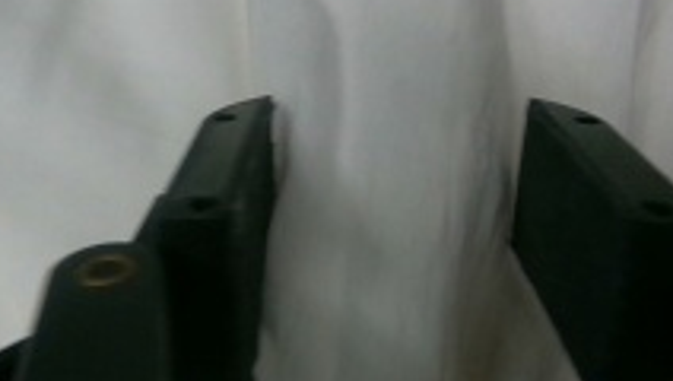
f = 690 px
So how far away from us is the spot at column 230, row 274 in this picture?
The depth of the spot at column 230, row 274 is 7.6 cm.

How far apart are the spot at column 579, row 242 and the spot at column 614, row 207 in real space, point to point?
The distance of the spot at column 579, row 242 from the spot at column 614, row 207 is about 1.0 cm.

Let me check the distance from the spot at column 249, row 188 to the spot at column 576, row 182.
distance from the spot at column 249, row 188 to the spot at column 576, row 182 is roughly 4.0 cm

